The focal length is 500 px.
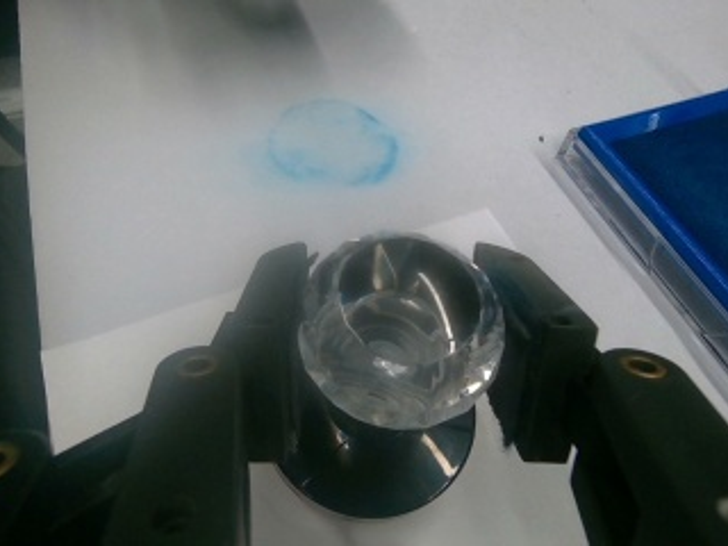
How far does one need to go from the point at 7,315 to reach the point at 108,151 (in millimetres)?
66

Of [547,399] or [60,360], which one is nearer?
[547,399]

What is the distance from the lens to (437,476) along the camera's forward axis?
99 mm

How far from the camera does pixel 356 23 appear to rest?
8.94 inches

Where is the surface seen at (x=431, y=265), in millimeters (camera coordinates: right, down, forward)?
(12, -1, 89)

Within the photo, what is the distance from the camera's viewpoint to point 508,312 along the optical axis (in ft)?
0.285

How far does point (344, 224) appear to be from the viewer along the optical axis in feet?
0.551

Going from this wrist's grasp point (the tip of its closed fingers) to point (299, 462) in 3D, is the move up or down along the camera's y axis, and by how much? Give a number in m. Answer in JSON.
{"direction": "down", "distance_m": 0.030}

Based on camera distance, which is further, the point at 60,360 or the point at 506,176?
the point at 506,176

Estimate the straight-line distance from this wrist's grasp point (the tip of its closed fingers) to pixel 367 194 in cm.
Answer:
7.2

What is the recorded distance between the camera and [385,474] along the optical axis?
0.096m

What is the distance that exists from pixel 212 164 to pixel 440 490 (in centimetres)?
13.2

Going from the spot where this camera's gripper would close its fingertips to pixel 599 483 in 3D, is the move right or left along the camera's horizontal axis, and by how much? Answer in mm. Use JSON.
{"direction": "right", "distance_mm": 27}

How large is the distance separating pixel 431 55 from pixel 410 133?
2.00 inches

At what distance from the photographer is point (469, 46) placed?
0.742 feet

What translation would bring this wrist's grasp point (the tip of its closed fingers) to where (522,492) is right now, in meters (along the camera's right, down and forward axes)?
(0.036, 0.051, 0.016)

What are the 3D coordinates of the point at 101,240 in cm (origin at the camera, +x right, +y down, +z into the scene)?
(-8.4, -1.1, 15.6)

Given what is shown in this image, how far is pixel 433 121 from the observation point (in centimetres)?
19.8

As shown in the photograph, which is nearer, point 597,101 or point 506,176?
point 506,176

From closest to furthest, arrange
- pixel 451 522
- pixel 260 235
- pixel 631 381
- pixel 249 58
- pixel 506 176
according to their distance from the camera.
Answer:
pixel 631 381, pixel 451 522, pixel 260 235, pixel 506 176, pixel 249 58

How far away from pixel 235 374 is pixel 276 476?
2.60 inches

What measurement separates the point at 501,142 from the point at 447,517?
13.8cm

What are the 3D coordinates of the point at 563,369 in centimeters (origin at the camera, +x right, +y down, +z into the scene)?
(3.1, 1.5, 7.7)

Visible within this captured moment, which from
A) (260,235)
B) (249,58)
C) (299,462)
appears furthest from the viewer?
(249,58)

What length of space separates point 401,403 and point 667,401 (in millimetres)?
36

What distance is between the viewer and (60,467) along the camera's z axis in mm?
61

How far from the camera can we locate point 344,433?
93 millimetres
